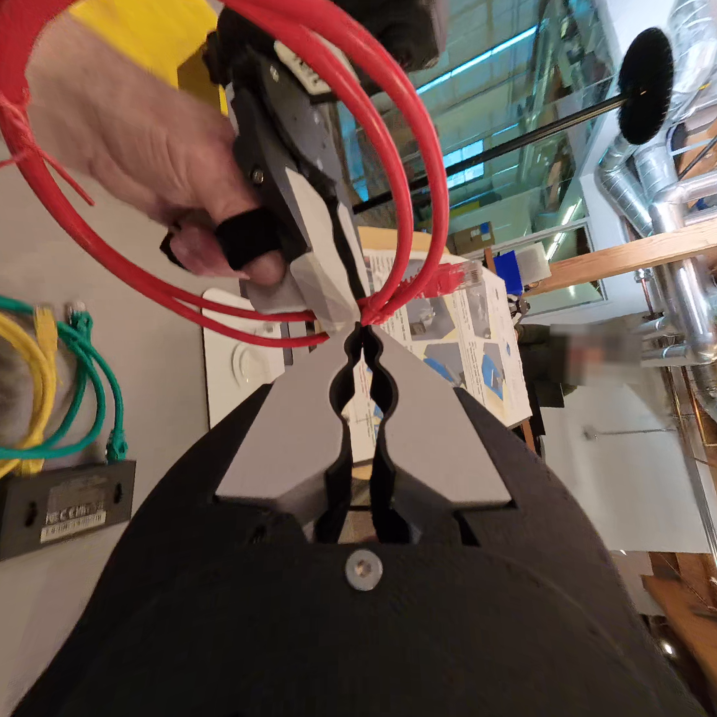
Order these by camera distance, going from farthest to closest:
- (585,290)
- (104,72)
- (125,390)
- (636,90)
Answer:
1. (585,290)
2. (636,90)
3. (125,390)
4. (104,72)

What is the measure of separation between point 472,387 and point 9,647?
503 mm

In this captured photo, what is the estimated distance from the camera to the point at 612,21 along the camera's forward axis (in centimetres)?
230.2

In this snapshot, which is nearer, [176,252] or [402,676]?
[402,676]

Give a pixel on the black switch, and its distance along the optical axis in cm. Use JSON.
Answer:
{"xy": [61, 504], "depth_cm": 23.7}

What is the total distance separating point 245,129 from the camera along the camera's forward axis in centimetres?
13.4

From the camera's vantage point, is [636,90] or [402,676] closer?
[402,676]

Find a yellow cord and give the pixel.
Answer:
[42, 372]

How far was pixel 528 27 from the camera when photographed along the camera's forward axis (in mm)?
4554

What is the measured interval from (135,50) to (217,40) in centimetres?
41.9

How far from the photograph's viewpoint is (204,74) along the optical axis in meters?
0.430

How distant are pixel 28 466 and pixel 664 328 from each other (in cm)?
366.1

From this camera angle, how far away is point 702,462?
294.0 cm

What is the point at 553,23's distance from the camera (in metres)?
3.939

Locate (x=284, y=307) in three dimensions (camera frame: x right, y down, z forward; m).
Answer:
(-0.040, -0.028, 0.168)

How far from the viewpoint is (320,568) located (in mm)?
50

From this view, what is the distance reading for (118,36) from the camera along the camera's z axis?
39.3 cm

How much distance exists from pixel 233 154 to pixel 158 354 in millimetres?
292

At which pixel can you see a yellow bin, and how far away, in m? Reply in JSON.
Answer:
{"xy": [145, 23], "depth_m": 0.405}

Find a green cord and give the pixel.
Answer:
(118, 404)

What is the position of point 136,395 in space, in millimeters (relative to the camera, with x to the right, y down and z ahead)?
(-232, 40, 325)
